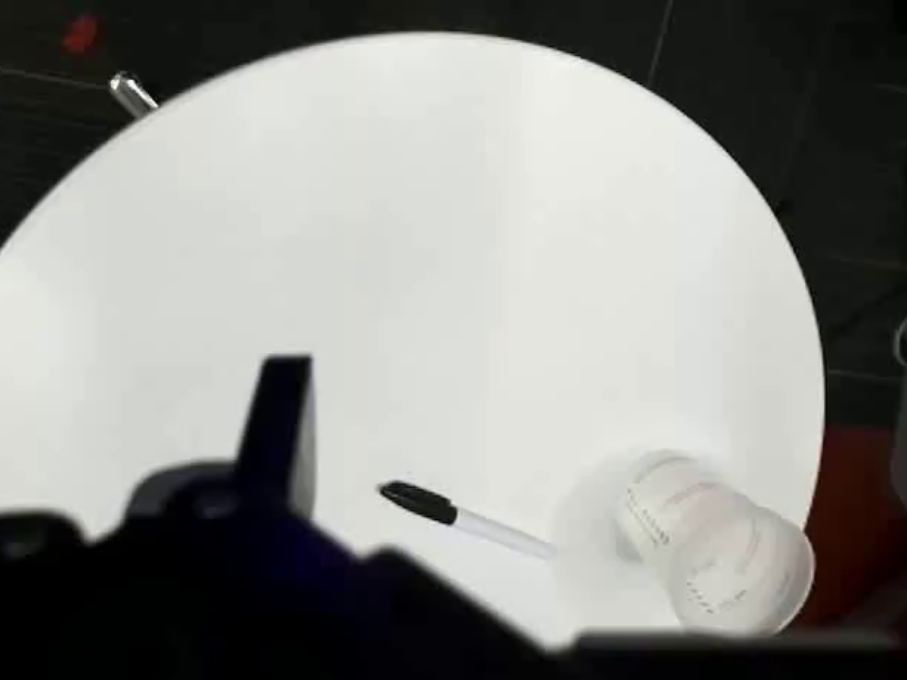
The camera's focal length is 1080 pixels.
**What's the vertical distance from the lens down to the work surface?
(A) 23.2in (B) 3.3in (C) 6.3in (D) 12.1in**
A

